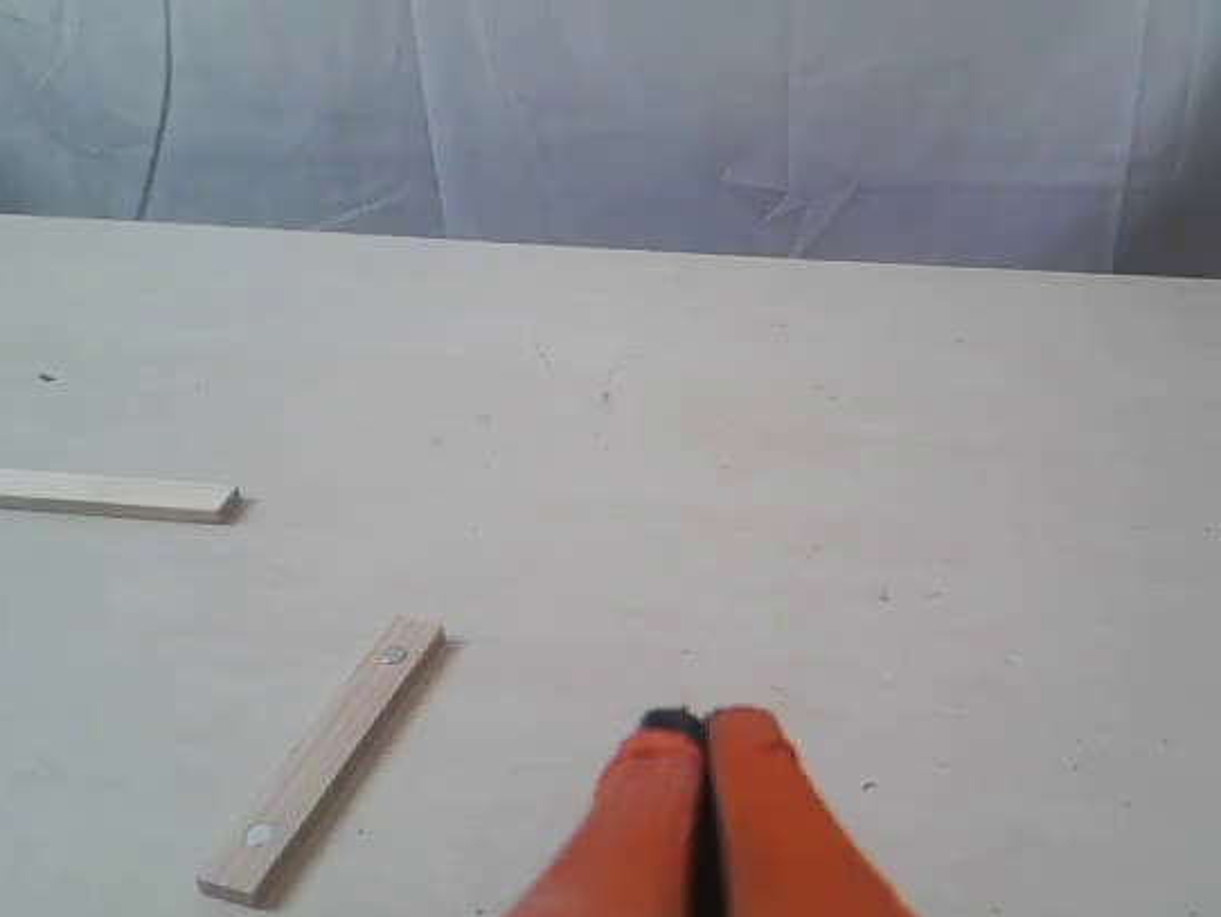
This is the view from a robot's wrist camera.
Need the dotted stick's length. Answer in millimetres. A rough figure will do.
Approx. 113 mm.

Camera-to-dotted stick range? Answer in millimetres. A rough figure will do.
Approx. 342 mm.

